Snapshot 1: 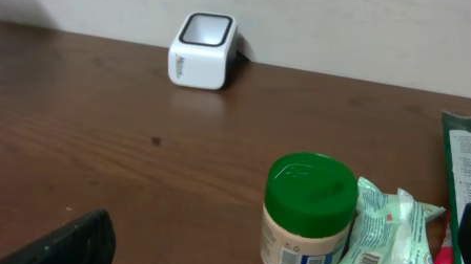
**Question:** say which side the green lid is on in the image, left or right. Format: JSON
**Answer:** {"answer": "right"}

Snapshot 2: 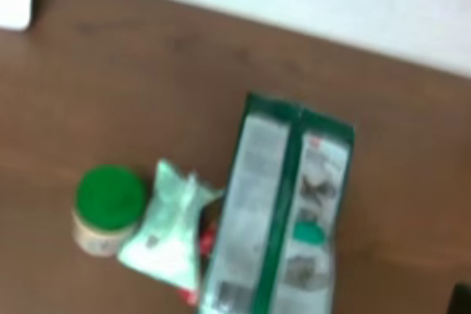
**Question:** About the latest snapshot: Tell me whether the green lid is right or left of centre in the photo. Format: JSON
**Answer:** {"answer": "left"}

